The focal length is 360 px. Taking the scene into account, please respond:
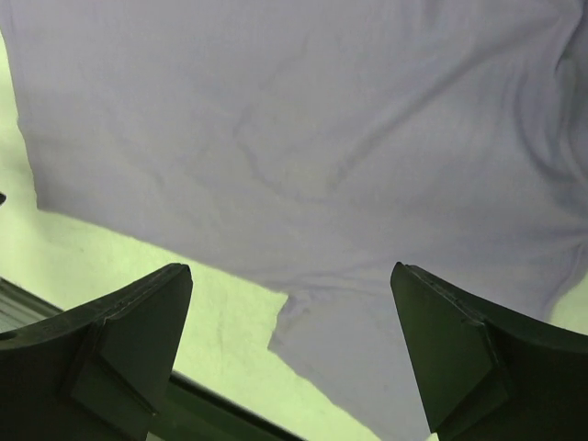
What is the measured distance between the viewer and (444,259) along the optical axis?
0.301 metres

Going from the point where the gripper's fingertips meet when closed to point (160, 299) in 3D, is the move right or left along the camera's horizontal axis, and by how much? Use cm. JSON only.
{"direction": "left", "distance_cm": 3.9}

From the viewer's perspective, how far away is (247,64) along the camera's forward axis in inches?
12.84

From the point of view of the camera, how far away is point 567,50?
0.226 meters

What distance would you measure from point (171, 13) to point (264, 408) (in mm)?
461

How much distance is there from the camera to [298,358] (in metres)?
0.405

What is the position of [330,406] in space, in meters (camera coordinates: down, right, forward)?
(0.212, 0.043, 0.407)

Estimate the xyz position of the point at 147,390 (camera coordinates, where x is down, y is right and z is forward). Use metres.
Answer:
(0.049, -0.042, 0.104)

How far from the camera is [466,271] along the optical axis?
29.6cm

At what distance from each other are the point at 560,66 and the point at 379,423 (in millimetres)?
359

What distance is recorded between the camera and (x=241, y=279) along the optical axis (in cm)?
40.8

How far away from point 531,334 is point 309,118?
0.271m

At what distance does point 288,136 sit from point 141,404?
265 mm

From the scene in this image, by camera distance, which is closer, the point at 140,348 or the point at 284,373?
the point at 140,348

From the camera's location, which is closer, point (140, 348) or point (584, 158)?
point (140, 348)

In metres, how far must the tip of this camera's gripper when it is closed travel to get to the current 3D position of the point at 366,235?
0.189

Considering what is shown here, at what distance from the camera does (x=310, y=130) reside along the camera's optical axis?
0.319 m

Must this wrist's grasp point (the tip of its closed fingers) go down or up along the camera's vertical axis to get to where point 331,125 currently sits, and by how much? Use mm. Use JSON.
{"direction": "up", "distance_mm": 99}

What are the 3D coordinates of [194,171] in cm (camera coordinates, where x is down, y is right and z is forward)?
(-5.2, -10.6, 39.1)

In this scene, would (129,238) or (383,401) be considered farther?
(129,238)

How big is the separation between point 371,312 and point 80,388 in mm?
304

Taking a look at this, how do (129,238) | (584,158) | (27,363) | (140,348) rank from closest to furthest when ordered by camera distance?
1. (27,363)
2. (140,348)
3. (584,158)
4. (129,238)

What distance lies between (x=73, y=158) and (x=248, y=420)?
1.379ft

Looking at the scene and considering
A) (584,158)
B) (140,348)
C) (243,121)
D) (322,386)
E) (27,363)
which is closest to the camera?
(27,363)

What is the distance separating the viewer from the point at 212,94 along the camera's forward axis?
35.2 cm

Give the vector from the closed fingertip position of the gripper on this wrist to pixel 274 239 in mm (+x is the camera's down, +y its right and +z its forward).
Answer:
(2, -15, 222)

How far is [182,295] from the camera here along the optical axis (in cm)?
13.7
